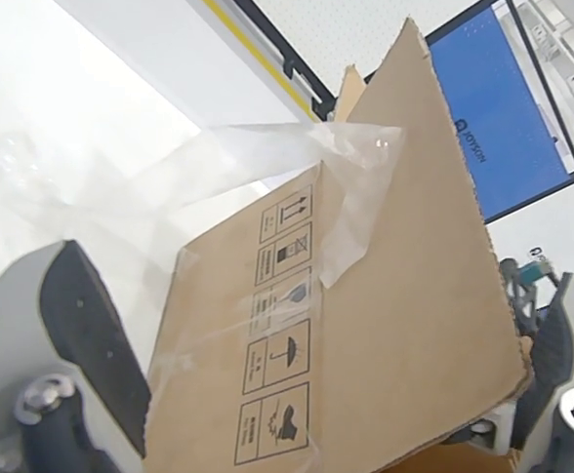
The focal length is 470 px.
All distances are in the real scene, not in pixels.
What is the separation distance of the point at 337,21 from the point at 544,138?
142.8 centimetres

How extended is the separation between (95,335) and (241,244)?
0.817 ft

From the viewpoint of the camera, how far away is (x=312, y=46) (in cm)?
241.8

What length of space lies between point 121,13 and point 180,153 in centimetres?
160.7

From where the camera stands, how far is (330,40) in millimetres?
2398

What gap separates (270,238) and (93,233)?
0.140 metres

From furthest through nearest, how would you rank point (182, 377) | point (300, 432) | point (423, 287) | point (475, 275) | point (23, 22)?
point (23, 22) → point (182, 377) → point (300, 432) → point (423, 287) → point (475, 275)

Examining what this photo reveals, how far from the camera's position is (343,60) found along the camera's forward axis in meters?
2.490

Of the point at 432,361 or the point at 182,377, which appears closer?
the point at 432,361

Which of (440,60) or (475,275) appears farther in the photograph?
(440,60)

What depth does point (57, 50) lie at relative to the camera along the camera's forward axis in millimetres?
416

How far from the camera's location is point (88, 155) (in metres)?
0.391

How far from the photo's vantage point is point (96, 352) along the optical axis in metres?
0.102

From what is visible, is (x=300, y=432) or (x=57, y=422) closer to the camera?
(x=57, y=422)

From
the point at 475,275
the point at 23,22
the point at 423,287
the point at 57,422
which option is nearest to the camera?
the point at 57,422

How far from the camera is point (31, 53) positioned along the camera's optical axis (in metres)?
0.391

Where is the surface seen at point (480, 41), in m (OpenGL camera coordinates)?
(0.994, 1.005, -2.345)

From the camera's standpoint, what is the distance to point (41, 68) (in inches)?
15.47

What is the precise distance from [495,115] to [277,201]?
266.5 centimetres

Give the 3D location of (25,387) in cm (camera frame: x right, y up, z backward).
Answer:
(-4.6, -2.7, -8.3)

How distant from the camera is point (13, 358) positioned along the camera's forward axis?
0.086 m

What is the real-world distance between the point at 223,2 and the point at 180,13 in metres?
0.421

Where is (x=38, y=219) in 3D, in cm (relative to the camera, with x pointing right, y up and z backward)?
(-17.2, 1.1, -33.1)
